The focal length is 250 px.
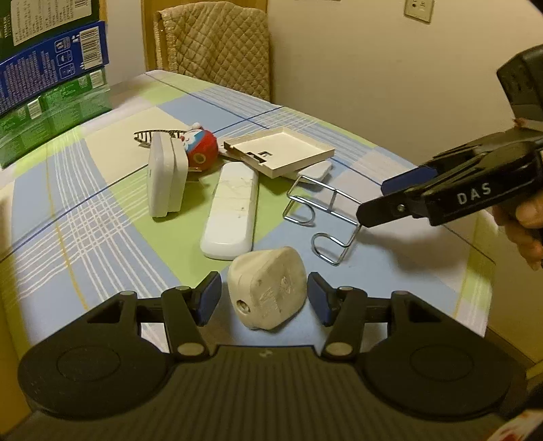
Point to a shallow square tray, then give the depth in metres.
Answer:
[281, 152], 0.264 metres

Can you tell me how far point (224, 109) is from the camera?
39.2 centimetres

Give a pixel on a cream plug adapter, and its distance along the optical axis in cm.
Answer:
[267, 288], 13.2 cm

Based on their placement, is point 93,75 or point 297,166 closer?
point 297,166

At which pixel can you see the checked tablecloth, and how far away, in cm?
[85, 221], 21.1 cm

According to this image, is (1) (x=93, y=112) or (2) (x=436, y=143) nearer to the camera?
(1) (x=93, y=112)

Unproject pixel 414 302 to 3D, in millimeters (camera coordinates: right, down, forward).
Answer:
(57, 34, 81)

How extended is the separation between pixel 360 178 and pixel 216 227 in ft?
0.572

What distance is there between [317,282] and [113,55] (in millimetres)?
955

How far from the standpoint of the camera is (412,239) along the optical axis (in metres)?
0.213

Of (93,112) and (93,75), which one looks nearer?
(93,75)

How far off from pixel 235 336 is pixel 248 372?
0.348 ft

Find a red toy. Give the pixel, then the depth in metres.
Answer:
(200, 152), 0.242 metres

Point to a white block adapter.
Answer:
(166, 176)

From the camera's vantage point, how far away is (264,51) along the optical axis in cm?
77.4

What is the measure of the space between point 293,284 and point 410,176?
5.95 inches

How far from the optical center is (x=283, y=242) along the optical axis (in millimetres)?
208

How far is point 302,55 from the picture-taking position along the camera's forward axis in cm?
78.9

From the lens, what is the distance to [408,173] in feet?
0.671

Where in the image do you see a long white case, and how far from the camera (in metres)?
(230, 210), 0.208 metres

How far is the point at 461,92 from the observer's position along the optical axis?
0.498 meters

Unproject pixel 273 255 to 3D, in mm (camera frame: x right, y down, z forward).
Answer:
(4, 22, 138)

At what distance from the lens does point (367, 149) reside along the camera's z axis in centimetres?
32.3
